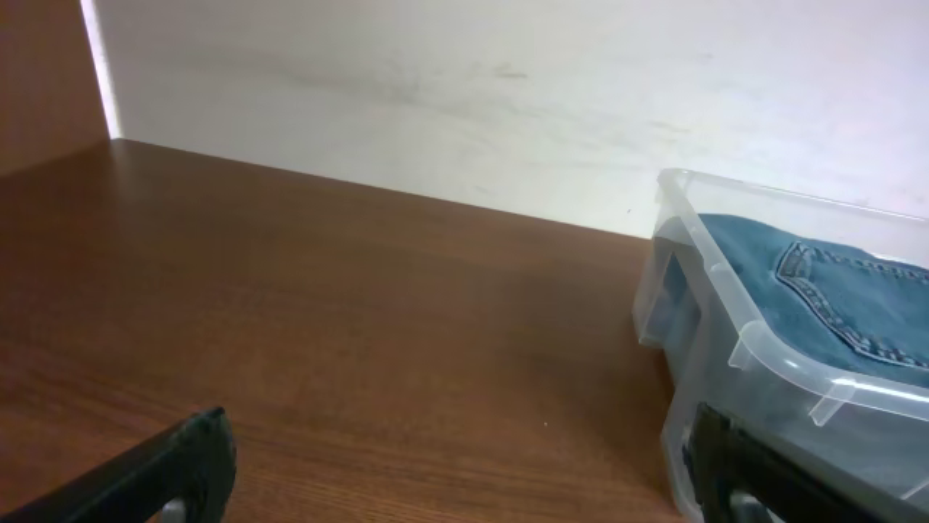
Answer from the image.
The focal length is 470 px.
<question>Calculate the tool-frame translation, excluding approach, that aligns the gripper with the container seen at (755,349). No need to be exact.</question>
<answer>Right by 13 cm, then down by 6 cm.</answer>
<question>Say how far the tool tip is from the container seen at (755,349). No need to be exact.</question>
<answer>About 18 cm.</answer>
